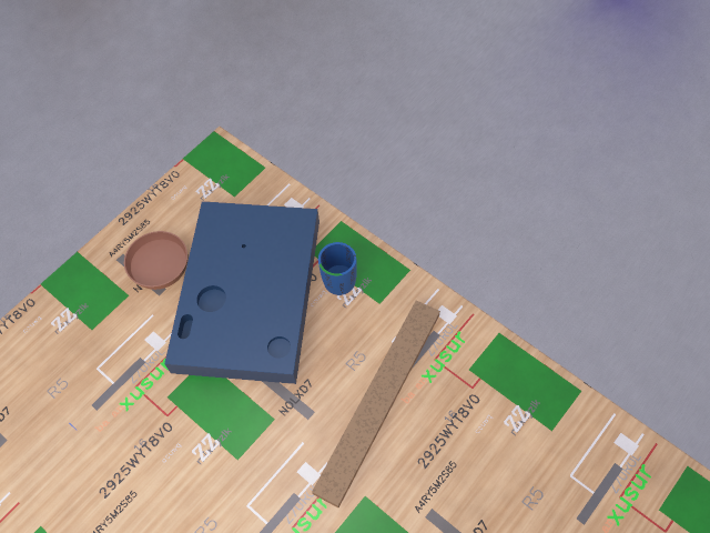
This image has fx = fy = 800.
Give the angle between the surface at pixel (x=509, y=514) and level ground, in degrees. 0 deg
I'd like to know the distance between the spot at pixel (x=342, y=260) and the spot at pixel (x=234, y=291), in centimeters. 13.4 cm
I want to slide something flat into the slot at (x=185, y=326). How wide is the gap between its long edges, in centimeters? 1.4 cm
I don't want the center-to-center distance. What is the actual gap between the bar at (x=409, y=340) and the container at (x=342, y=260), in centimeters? 7.5 cm
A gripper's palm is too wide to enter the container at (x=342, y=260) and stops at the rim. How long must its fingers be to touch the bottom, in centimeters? 4.8 cm
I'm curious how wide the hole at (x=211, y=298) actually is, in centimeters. 3.5 cm
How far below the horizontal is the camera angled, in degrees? 61 deg
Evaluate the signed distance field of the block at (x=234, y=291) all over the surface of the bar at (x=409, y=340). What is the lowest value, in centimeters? 7.8 cm
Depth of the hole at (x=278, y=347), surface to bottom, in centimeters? 0.6 cm
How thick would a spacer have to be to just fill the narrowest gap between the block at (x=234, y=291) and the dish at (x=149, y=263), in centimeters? 0.6 cm
